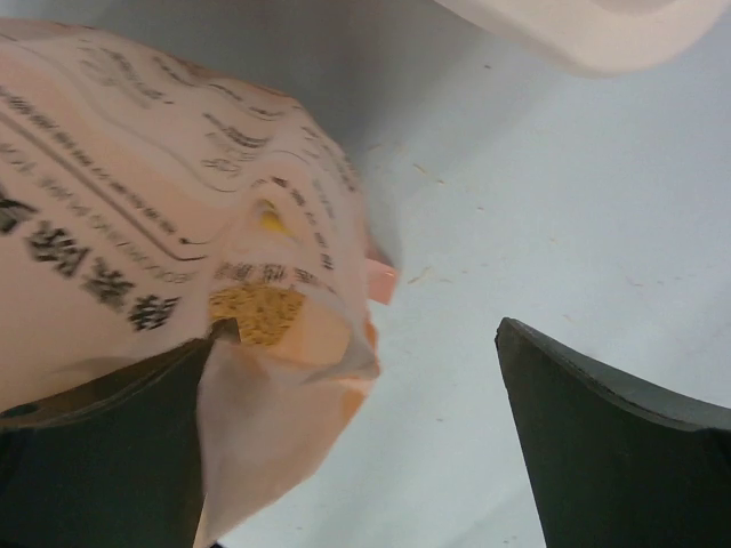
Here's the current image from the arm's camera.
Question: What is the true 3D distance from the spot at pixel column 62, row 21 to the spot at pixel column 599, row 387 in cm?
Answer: 30.4 cm

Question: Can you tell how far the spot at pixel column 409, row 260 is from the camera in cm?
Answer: 31.0 cm

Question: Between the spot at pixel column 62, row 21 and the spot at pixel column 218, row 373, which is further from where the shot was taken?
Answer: the spot at pixel column 62, row 21

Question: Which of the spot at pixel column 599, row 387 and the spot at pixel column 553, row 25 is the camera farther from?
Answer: the spot at pixel column 553, row 25

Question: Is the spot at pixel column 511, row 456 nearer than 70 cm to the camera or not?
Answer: yep

